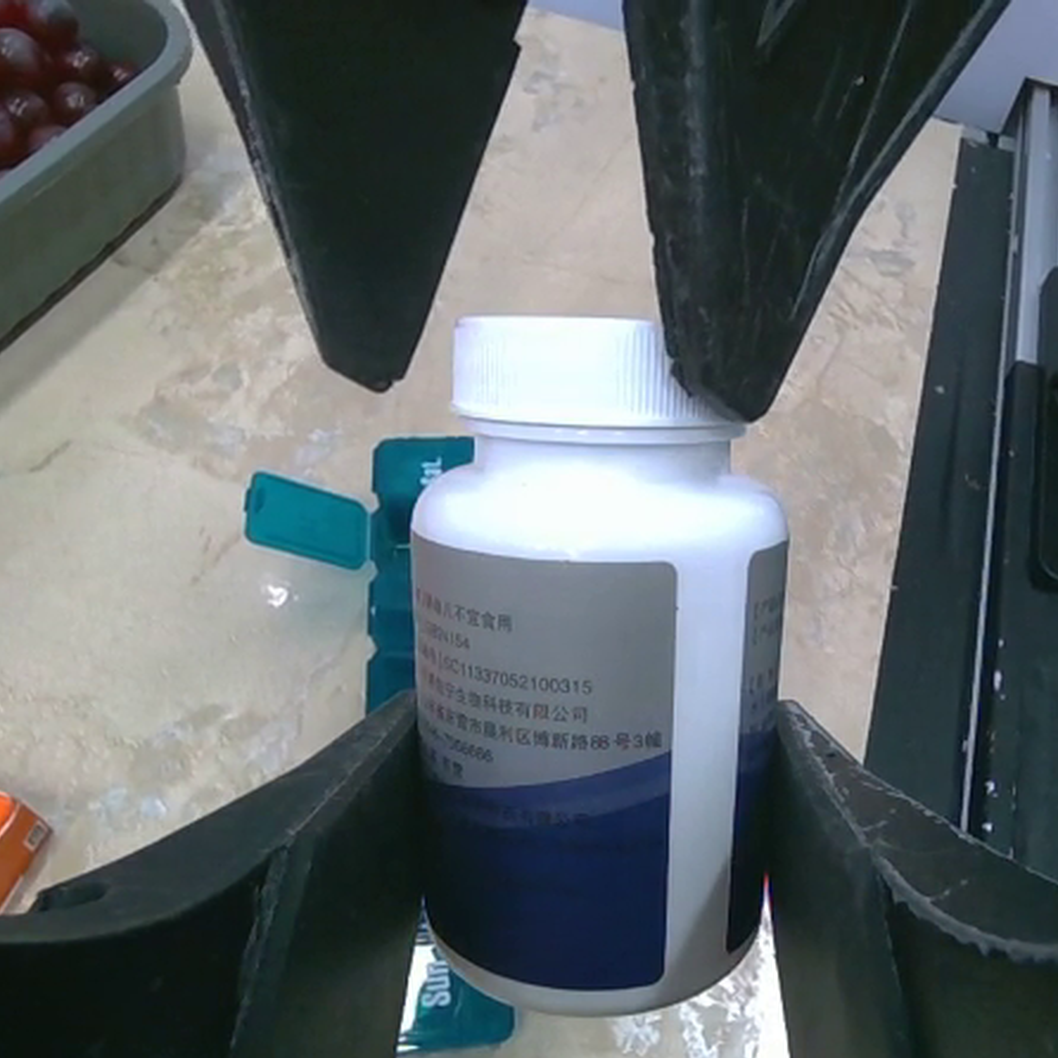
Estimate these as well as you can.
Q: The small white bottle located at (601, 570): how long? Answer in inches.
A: 3.3 in.
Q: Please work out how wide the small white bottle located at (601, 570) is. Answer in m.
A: 0.045 m.
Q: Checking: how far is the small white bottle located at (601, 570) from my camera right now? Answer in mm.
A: 102 mm.
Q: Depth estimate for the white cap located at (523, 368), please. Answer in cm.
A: 10.5 cm.
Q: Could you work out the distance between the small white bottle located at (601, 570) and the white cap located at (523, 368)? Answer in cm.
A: 2.5 cm.
